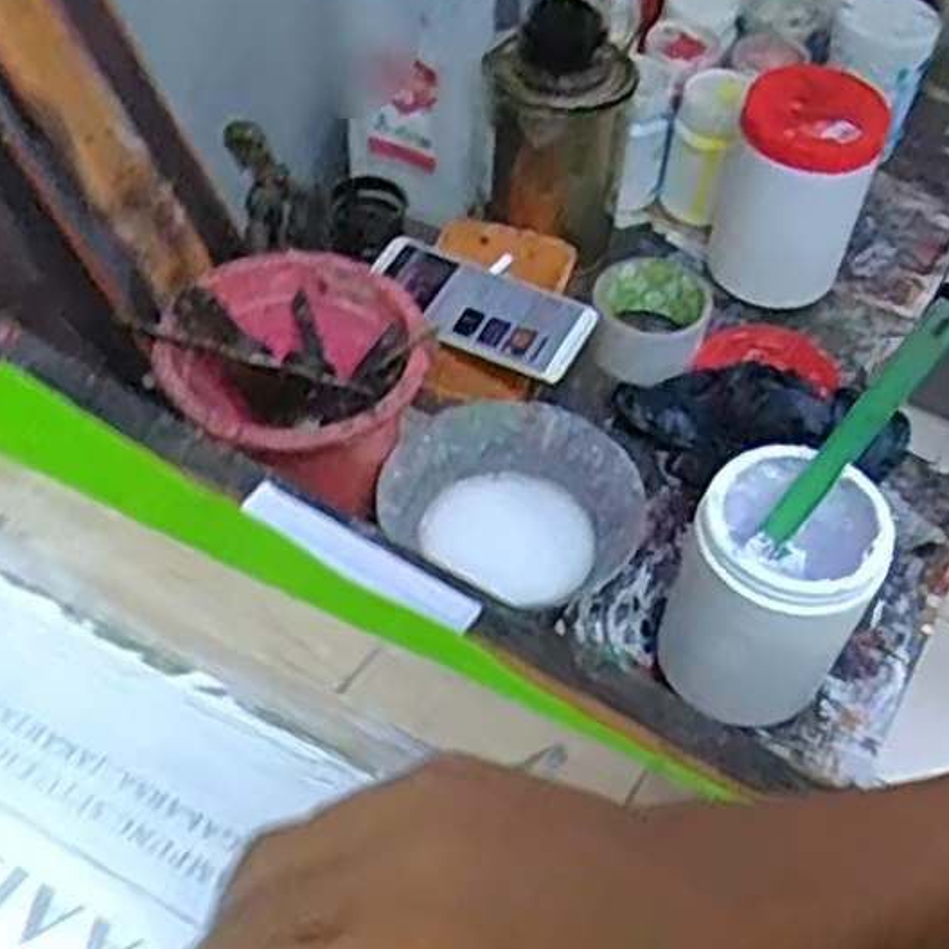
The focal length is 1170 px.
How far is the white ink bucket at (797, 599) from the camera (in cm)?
65.0
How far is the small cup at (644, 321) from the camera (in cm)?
84.4
